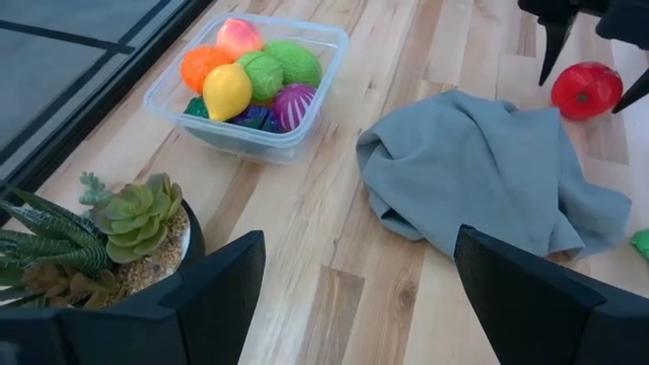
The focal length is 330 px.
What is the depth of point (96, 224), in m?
0.23
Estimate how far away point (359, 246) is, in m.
0.29
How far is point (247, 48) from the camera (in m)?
0.35
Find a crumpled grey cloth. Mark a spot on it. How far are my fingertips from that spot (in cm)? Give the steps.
Where the fingertips would meet: at (358, 243), depth ≈ 11.0 cm
Crumpled grey cloth: at (487, 173), depth ≈ 27.4 cm
Forward = object depth - fingertip depth = 27.4 - 11.0 = 16.4 cm
Right of the fingertips ≈ 12.4 cm
Down from the fingertips ≈ -2.9 cm
Distance = √(forward² + right² + down²) = √(16.4² + 12.4² + (-2.9)²) = 20.8 cm
